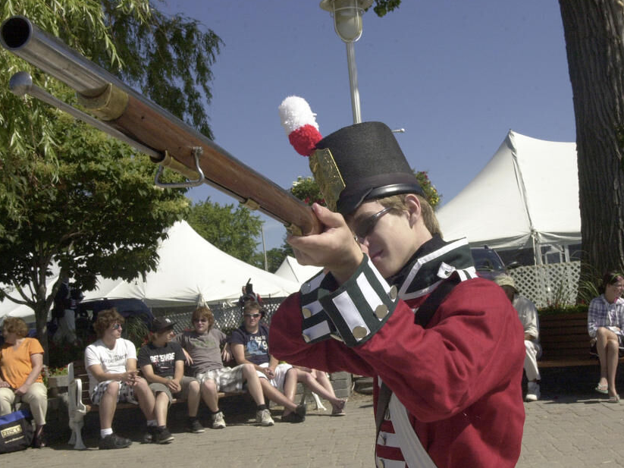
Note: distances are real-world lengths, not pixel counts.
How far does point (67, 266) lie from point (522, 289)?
9141 millimetres

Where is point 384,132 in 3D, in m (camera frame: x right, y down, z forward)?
(0.23, -0.33, 2.38)

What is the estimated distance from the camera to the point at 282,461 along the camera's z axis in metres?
7.49

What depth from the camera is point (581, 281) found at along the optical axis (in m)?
11.6

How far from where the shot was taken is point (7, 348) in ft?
32.3

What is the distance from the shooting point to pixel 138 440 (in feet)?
31.7

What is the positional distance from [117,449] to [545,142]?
724 inches

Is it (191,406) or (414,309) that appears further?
(191,406)

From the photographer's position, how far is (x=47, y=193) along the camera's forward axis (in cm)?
1315

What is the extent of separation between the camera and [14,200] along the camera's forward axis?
26.9 feet

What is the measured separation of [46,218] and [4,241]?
91cm

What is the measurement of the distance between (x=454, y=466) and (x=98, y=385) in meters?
8.39

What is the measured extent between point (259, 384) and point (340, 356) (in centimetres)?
777

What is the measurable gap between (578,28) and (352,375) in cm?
639

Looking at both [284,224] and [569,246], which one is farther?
[569,246]

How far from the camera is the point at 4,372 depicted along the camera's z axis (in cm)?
973

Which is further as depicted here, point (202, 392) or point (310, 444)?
point (202, 392)

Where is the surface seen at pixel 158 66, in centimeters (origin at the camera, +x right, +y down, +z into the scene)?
(-288, -314, 1395)

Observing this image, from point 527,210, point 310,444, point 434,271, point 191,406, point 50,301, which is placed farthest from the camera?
point 527,210

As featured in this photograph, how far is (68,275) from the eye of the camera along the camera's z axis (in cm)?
1593

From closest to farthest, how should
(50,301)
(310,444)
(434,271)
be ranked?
(434,271) → (310,444) → (50,301)

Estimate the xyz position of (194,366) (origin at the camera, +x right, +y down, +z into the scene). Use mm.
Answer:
(-1596, 1803, 10114)

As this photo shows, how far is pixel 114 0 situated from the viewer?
36.4ft
